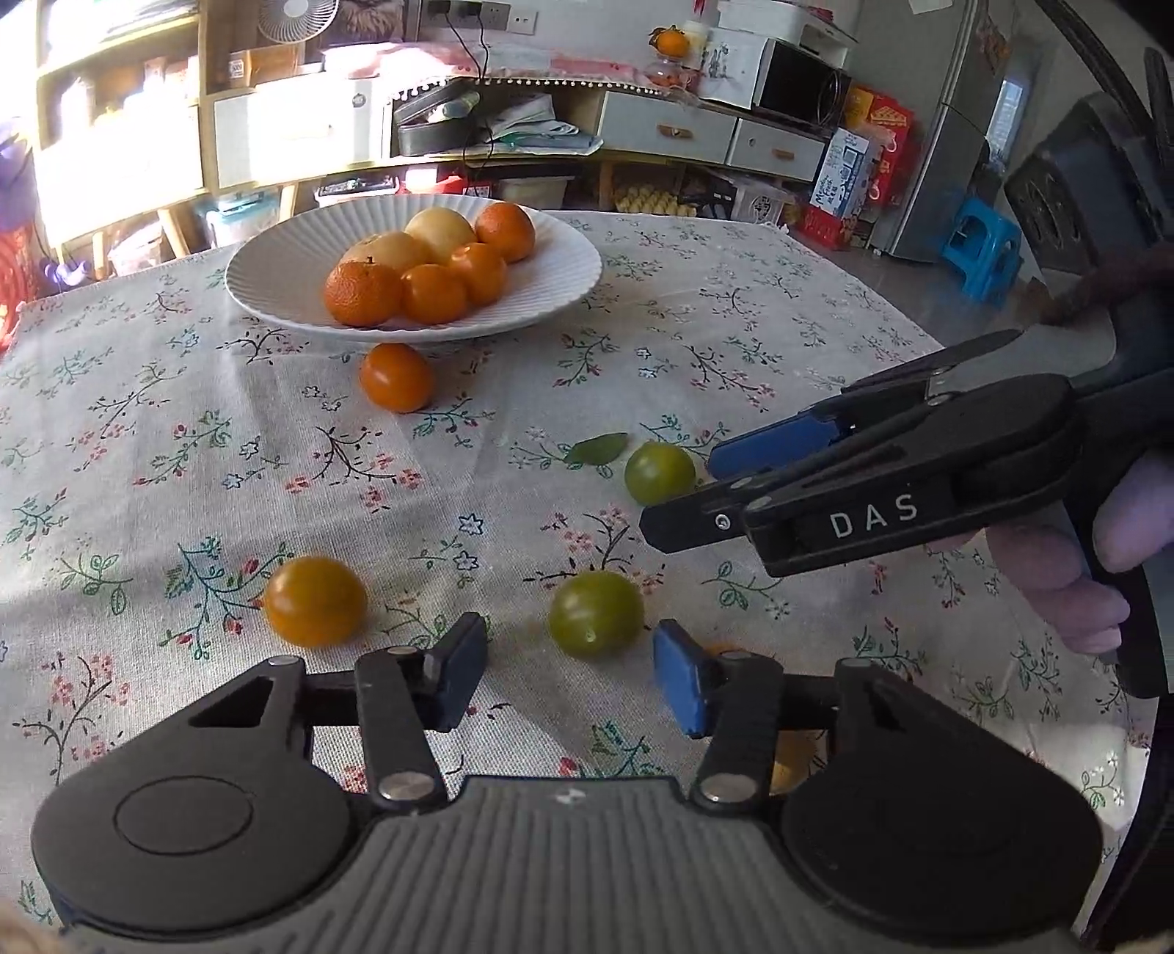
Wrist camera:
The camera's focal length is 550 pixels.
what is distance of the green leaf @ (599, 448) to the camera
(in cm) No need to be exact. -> Estimated at 24 centimeters.
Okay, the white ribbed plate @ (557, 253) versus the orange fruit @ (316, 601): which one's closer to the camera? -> The orange fruit is closest.
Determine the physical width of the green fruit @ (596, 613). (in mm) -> It's about 31 millimeters across.
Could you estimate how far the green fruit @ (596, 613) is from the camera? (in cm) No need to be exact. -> I'd estimate 16 centimeters.
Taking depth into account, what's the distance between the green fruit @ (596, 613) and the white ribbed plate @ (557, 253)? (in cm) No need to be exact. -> Roughly 24 centimeters in a straight line.
